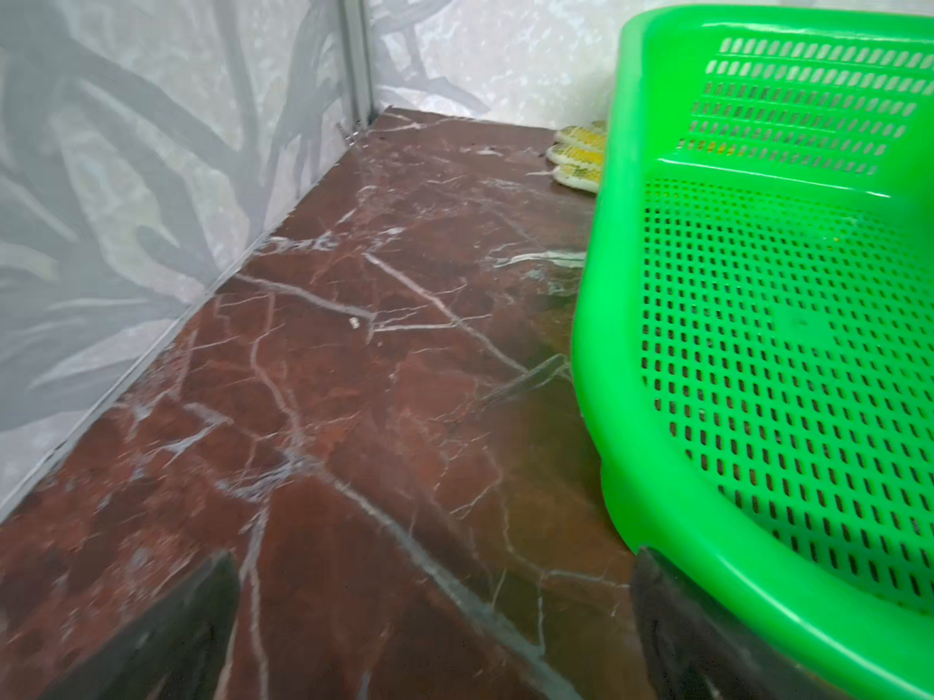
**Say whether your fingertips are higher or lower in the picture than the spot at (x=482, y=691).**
higher

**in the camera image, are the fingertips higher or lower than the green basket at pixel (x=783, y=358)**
lower

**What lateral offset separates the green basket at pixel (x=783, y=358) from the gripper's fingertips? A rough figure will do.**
right: 185 mm

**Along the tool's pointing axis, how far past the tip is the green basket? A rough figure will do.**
120 mm

